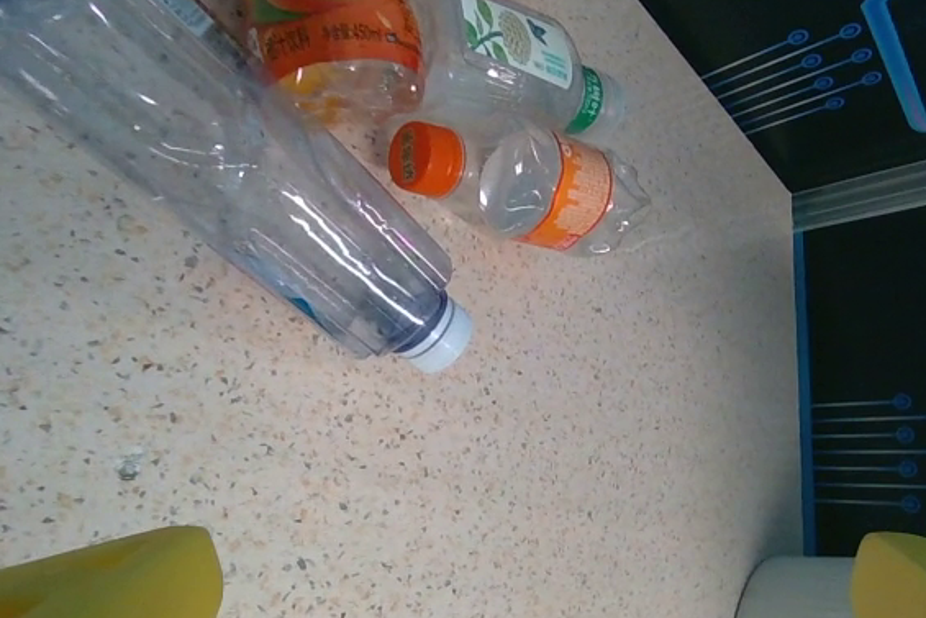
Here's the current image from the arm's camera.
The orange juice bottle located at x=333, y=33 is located 191 millimeters from the end effector's fingertips.
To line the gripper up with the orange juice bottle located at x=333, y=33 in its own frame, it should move 68 millimeters to the left and 64 millimeters up.
